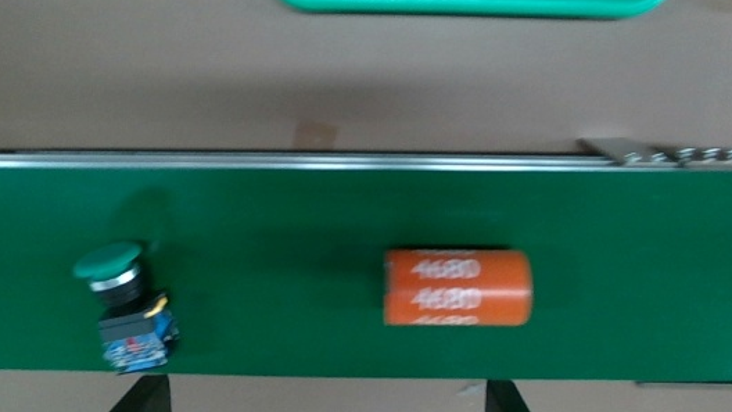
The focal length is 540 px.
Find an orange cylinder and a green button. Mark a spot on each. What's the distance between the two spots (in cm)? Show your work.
Orange cylinder: pixel (465, 286), depth ≈ 29.1 cm
Green button: pixel (110, 261), depth ≈ 32.2 cm
Difference across the image ≈ 20.8 cm
Depth difference = 32.2 − 29.1 = 3.1 cm
Distance = √(difference across the image² + depth difference²) = √(20.8² + 3.1²) = 21.0 cm
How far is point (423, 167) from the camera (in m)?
0.316
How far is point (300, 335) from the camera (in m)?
0.354
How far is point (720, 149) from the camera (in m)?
0.365
